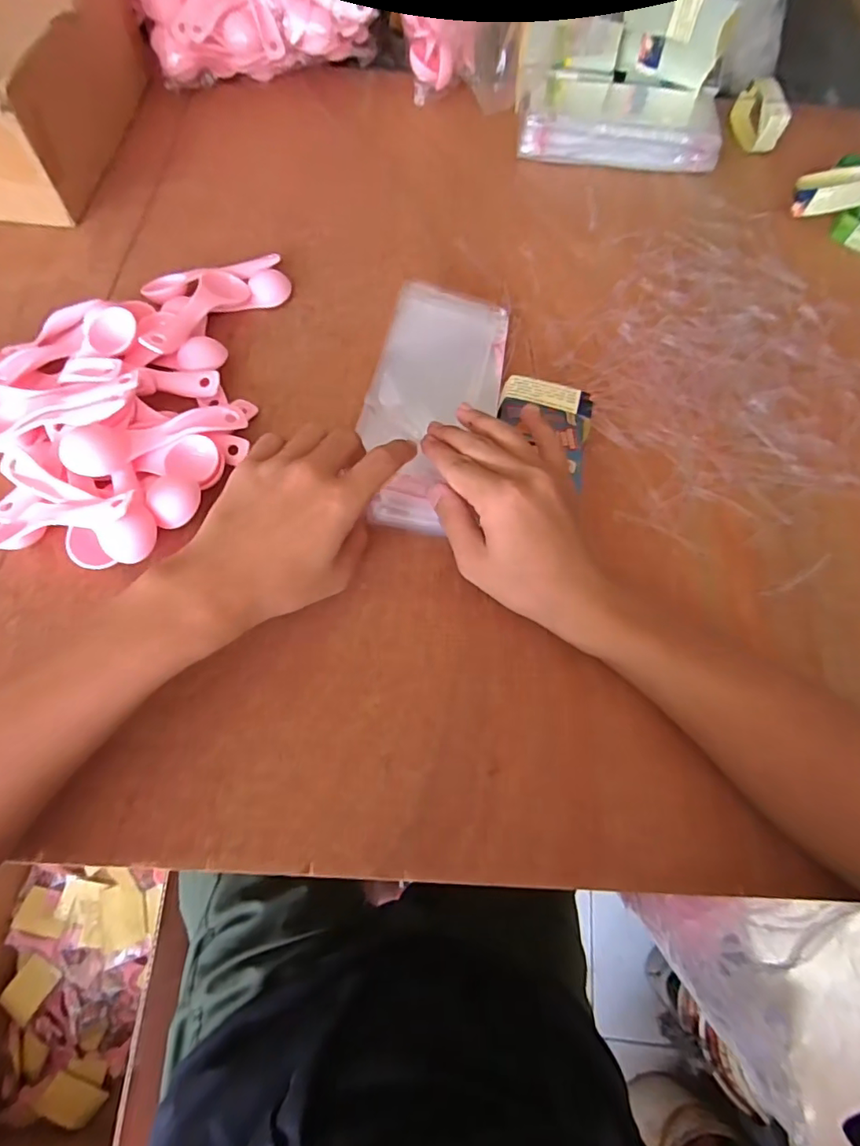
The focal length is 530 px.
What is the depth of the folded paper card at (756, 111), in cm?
56.8
